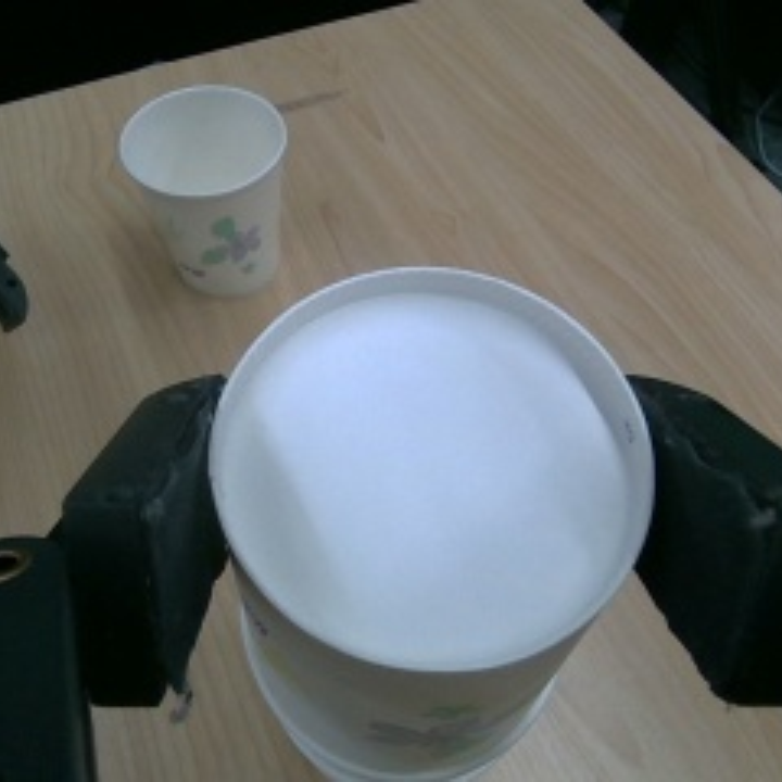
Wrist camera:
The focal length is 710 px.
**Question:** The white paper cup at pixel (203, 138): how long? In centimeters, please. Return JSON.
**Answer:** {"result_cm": 9.5}

